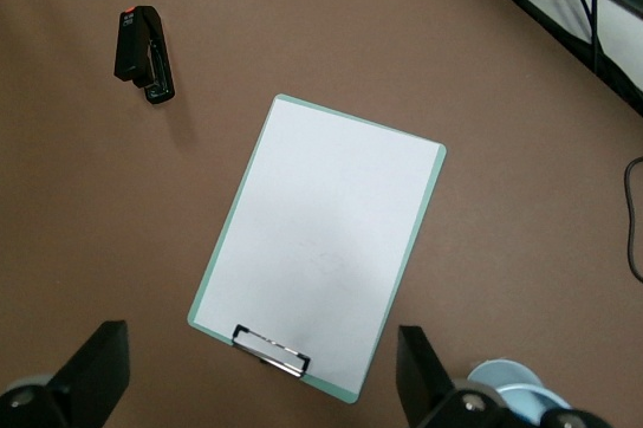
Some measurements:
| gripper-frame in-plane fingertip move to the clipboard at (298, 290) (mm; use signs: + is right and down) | 16, 125 |
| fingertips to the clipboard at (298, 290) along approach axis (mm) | 360 |
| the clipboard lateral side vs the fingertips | right |
